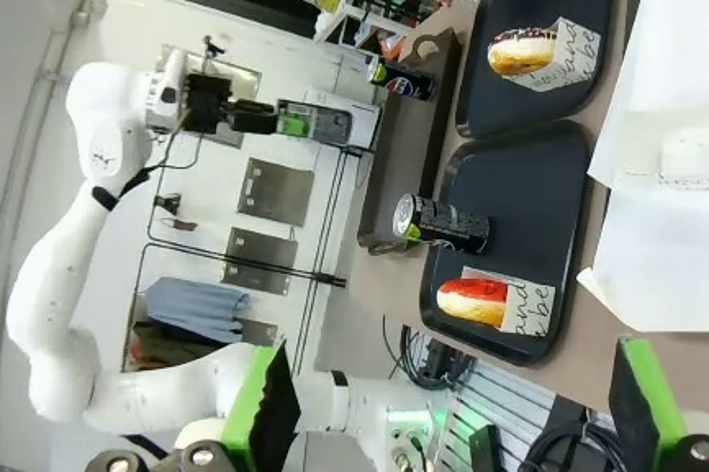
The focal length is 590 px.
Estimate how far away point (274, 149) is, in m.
4.30
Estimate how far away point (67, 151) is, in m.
3.66
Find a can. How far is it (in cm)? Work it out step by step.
Pixel: (431, 222)
Edge pixels: (394, 213), (488, 236)
Apparent size = sqrt((488 - 394)^2 + (236 - 213)^2) = 97 px
Actual size: about 12.0 cm
Distance from the camera = focal length * actual size / apparent size = 590 * 12.0 / 97 = 73.0 cm
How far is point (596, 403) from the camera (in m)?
0.49
